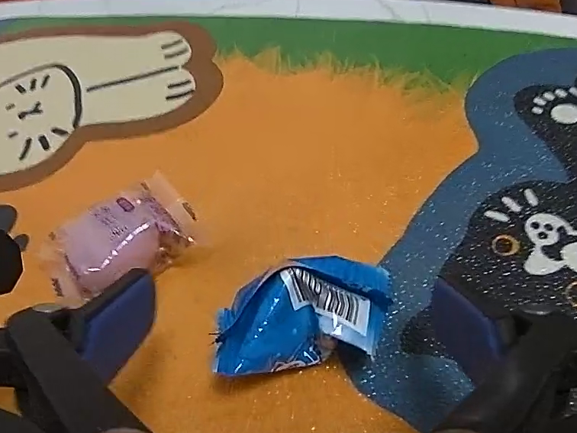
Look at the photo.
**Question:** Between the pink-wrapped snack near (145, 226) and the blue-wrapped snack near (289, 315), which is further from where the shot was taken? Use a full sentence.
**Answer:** Comparing the blue-wrapped snack near (289, 315) with the pink-wrapped snack near (145, 226), the object at greater depth is the pink-wrapped snack.

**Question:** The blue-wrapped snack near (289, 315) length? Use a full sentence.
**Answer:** Lengthwise, the blue-wrapped snack near (289, 315) comes in at around 5.4 cm.

